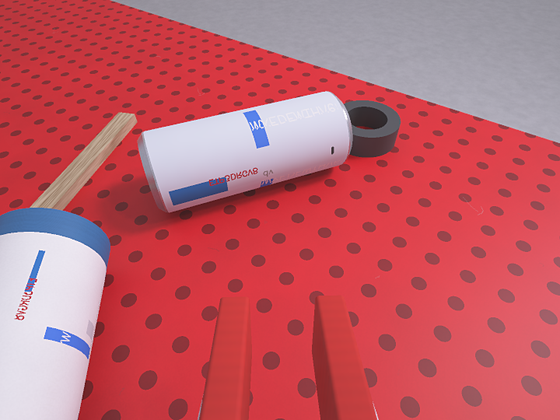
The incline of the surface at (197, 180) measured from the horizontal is 74°.
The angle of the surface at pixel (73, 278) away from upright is 30°.
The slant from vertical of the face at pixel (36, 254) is 65°.
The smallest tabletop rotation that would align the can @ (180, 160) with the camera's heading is 69°.
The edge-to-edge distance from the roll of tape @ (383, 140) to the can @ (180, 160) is 8 millimetres.
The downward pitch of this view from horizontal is 48°.
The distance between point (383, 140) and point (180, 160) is 150 millimetres.
